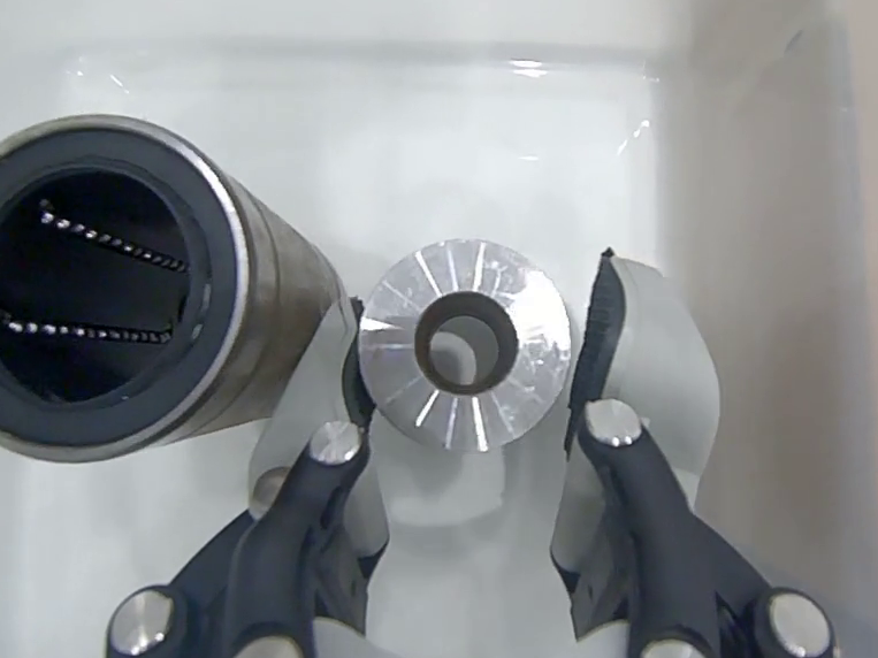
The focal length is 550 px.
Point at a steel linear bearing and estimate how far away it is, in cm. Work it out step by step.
Pixel: (239, 316)
Edges: (16, 451), (204, 154)
Span in the image = sqrt((204 - 16)^2 + (451 - 154)^2) = 352 px
Real span ≈ 5.0 cm
Distance from the camera = focal length * real span / span in the image = 550 * 5.0 / 352 = 7.8 cm
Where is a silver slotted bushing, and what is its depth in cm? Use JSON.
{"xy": [516, 391], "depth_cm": 9.7}
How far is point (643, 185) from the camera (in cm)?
15.6
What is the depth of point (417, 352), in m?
0.098
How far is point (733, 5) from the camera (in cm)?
12.3
